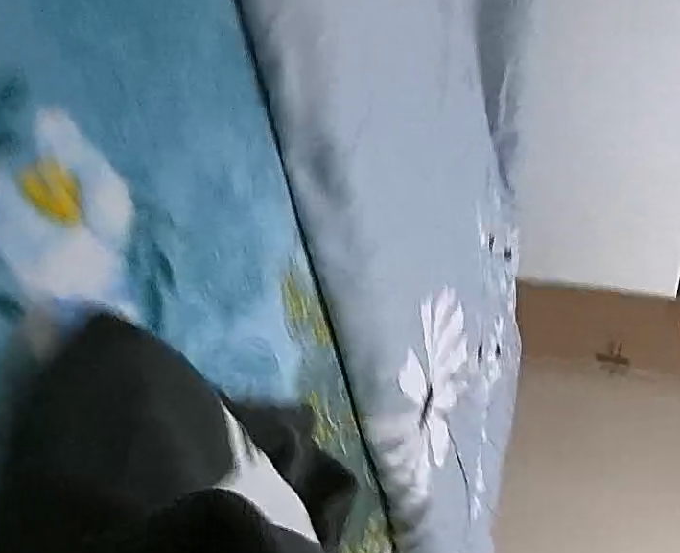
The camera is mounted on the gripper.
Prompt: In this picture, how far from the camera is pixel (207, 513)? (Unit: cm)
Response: 13.8 centimetres

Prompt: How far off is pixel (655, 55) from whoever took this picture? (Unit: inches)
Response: 50.3 inches

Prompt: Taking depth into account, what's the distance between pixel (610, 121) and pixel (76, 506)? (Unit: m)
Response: 1.594 metres

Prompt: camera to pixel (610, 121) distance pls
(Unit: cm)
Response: 143.7 centimetres

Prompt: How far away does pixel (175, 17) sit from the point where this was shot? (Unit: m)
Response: 0.241 metres

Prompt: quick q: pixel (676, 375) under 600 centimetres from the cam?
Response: yep

